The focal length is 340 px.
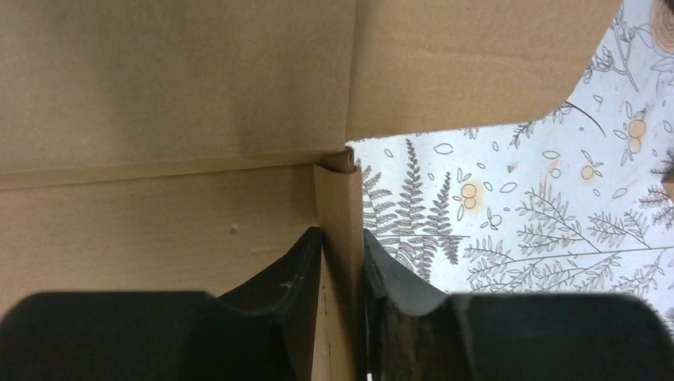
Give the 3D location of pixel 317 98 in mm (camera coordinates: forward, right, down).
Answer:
(106, -7, -30)

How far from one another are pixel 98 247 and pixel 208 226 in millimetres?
43

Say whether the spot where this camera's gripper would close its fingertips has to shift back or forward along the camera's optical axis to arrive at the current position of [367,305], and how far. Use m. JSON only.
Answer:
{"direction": "back", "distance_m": 0.035}

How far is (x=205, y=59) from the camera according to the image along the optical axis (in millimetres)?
95

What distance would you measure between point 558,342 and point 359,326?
0.290 feet

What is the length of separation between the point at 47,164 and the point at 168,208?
4.8 centimetres

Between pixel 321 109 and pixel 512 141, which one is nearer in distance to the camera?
pixel 321 109

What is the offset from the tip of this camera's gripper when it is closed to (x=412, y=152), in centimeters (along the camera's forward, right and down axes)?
(2.0, 3.6, -3.9)

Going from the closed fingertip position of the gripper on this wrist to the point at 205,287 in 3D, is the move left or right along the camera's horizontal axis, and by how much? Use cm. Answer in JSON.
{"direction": "left", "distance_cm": 5.9}

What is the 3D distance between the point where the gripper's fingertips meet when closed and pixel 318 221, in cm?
1.2

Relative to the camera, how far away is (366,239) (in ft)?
0.422

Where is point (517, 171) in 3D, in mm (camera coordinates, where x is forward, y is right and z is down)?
(185, 96, -13)

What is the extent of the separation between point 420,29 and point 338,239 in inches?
2.97

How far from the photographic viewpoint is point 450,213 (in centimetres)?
17.9

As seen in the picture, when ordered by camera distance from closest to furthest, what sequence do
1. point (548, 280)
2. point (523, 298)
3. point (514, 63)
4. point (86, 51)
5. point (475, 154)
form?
1. point (523, 298)
2. point (86, 51)
3. point (514, 63)
4. point (475, 154)
5. point (548, 280)

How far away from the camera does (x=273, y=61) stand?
10.0cm

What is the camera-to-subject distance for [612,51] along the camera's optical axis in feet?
0.624

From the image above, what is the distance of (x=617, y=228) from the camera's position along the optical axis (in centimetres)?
20.9

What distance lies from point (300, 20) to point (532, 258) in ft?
0.587

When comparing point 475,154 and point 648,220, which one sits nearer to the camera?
point 475,154

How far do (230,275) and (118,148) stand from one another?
0.075m

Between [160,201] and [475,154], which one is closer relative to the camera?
[160,201]

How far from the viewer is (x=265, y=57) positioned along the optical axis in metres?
0.099

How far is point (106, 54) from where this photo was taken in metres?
0.090

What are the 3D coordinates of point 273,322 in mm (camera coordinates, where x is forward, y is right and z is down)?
(61, -12, 23)

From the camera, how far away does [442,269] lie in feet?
0.598

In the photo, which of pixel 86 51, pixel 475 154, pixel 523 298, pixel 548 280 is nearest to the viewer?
pixel 523 298
